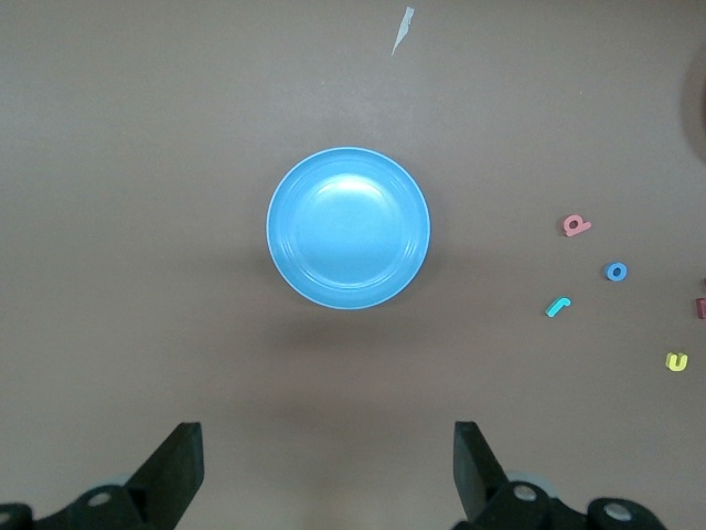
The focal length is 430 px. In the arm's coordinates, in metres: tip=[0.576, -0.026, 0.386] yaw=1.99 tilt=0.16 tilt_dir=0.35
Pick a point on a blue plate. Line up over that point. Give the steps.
Blue plate: at (348, 229)
Going straight down, the gripper lands at: (351, 244)
Offset right in the image ≈ -0.004 m
Offset up in the image ≈ 0.020 m
Image right, in the arm's axes = (cos(yaw), sin(yaw)) = (cos(1.99), sin(1.99)) = (-0.407, 0.913)
Image up, in the arm's axes = (-sin(yaw), cos(yaw)) = (-0.913, -0.407)
Move = offset right · image right + offset up · image up = -0.004 · (-0.407, 0.913) + 0.020 · (-0.913, -0.407) = (-0.017, -0.012) m
Target = tip + move = (0.576, -0.026) + (-0.017, -0.012) = (0.559, -0.038) m
Distance to move = √((-0.017)² + (-0.012)²) = 0.021 m
Lined up before the move (within 0.02 m)? 0.021 ≥ 0.02, so no
